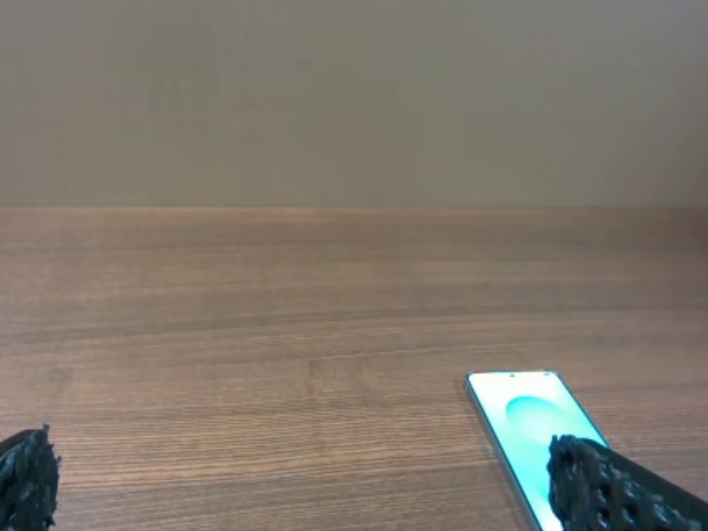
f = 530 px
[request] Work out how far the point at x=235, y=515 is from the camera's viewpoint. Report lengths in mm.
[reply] 274 mm.
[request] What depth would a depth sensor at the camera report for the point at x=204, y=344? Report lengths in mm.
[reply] 393 mm.
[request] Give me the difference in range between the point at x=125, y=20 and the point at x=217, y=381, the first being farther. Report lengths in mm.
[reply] 139 mm.
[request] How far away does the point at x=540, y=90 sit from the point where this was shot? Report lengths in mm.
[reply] 637 mm.
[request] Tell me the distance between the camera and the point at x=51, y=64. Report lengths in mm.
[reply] 503 mm.
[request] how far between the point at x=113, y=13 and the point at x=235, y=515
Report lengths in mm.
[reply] 466 mm.
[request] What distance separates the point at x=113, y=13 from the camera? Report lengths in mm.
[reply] 495 mm.
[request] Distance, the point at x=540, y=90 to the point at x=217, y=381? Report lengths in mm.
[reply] 502 mm.
